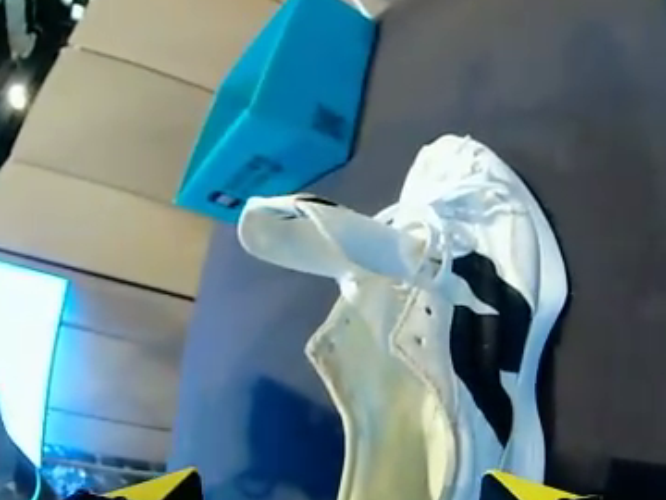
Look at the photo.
How much further from the lens than the shoe located at x=437, y=382 is the point at x=505, y=36?
Answer:
Roughly 17.7cm farther from the camera.
distance the point at x=515, y=87 and the shoe located at x=437, y=382
Answer:
27.3cm
Depth to the point at x=354, y=271, please.
Answer:
20.3cm or so.
Depth of the point at x=493, y=347 from the viewer?
Answer:
Roughly 17.4cm.
Which is further off, the point at x=433, y=125 or the point at x=461, y=443?
Answer:
The point at x=433, y=125 is deeper.
